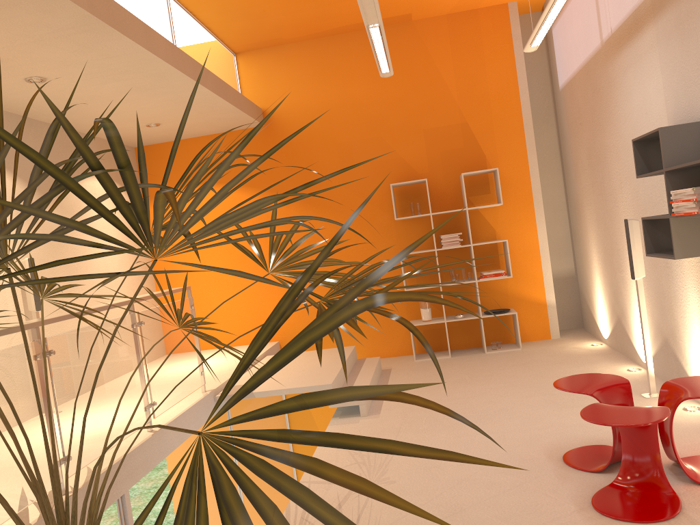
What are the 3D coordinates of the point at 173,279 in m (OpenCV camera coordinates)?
(-2.18, 0.22, 7.51)

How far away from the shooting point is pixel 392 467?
3.78m

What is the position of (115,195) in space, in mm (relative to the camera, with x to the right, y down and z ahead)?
(-518, -147, 1338)

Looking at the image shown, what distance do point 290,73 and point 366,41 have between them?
0.96 meters

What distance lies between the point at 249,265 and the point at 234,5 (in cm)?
294

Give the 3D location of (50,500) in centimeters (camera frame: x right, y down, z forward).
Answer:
(-151, 120, 306)

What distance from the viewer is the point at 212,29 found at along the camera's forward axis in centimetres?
639

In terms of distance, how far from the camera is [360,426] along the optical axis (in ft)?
15.4

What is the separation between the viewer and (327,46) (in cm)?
712

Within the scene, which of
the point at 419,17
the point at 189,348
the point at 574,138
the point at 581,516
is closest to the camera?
the point at 581,516

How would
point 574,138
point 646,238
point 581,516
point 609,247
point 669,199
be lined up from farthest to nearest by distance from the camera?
point 574,138, point 609,247, point 646,238, point 669,199, point 581,516

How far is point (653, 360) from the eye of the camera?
16.3 feet

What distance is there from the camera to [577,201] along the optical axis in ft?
22.0

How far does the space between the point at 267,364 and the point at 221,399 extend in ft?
0.54

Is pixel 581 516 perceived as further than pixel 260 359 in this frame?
No

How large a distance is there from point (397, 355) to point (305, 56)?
370cm

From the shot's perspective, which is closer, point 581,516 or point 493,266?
point 581,516

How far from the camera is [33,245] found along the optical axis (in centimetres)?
138

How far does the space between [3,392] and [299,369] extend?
13.6 ft

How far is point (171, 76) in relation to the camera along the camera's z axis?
4.90 m

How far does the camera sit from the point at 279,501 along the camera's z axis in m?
6.66

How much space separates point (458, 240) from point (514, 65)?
6.87 ft

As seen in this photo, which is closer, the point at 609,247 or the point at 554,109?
the point at 609,247
